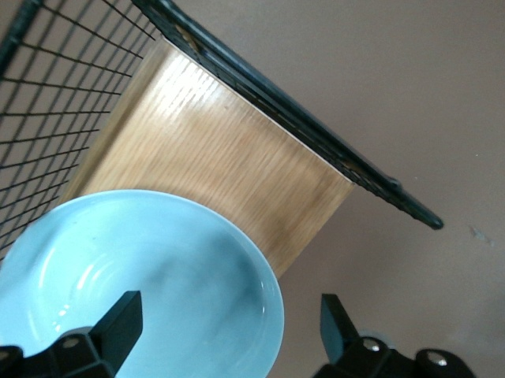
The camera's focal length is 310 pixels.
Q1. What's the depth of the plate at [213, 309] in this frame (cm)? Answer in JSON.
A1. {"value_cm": 21.4}

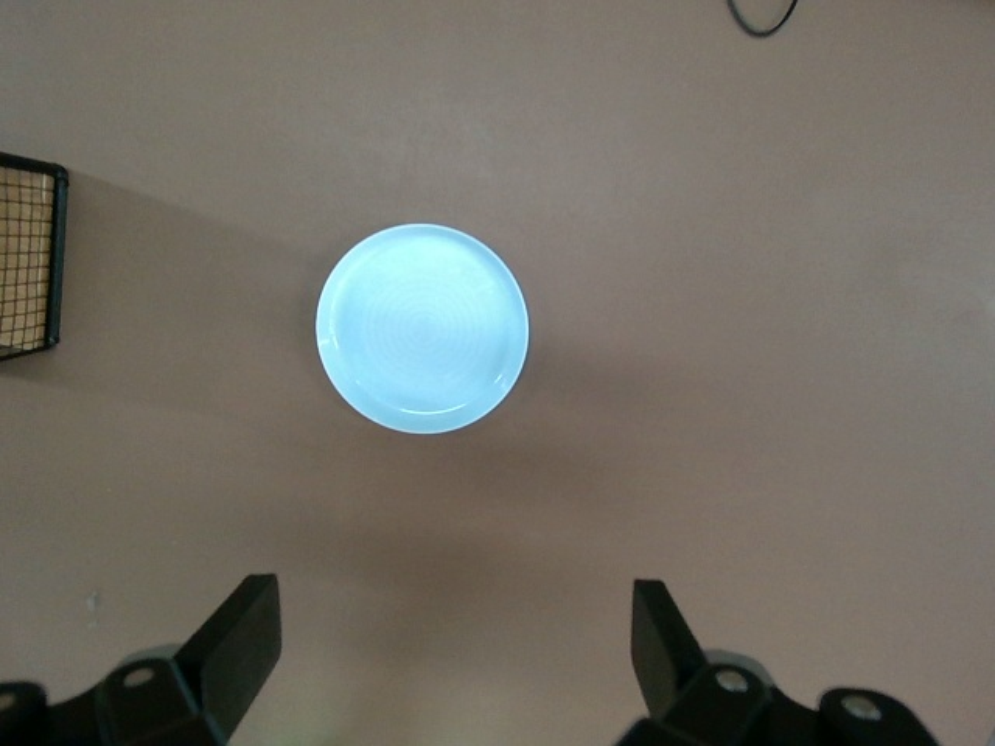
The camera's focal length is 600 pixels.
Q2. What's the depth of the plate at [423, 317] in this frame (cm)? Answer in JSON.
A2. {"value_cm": 53.9}

